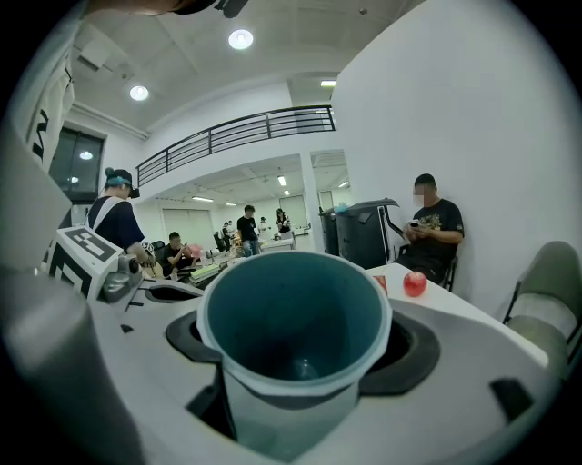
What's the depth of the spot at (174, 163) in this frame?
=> 2.82 metres
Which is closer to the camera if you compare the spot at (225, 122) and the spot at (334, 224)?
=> the spot at (334, 224)
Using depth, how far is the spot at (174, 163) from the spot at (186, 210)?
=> 2.84 metres
